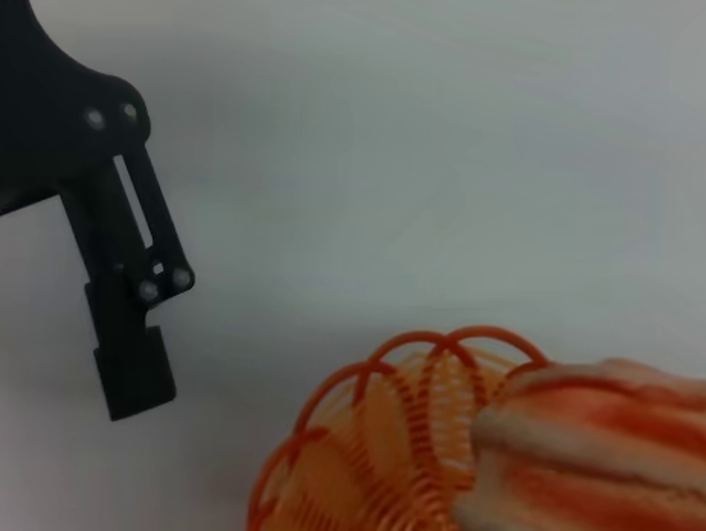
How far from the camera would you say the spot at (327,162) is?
Looking through the camera, the spot at (327,162) is about 14.6 in away.
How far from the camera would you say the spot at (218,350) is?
Looking through the camera, the spot at (218,350) is about 12.5 in away.
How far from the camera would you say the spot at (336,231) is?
Looking through the camera, the spot at (336,231) is about 13.9 in away.
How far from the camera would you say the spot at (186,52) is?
Looking through the camera, the spot at (186,52) is about 15.5 in away.
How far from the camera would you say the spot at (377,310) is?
Looking through the camera, the spot at (377,310) is about 13.2 in away.
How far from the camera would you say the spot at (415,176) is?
Looking through the camera, the spot at (415,176) is about 14.7 in away.
